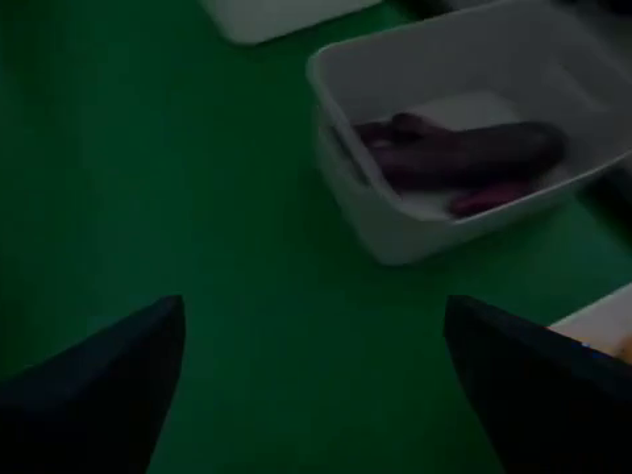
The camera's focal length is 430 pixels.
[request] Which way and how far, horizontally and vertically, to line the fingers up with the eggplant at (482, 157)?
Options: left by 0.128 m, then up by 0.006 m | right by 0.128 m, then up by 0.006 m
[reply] right by 0.128 m, then up by 0.006 m
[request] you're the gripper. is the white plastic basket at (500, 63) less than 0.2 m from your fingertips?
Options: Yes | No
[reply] No
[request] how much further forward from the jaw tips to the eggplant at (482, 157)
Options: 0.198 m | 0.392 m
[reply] 0.198 m
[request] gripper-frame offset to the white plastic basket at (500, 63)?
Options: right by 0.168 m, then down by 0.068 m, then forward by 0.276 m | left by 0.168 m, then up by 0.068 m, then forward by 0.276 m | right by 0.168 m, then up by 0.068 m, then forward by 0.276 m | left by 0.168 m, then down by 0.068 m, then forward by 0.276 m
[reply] right by 0.168 m, then up by 0.068 m, then forward by 0.276 m
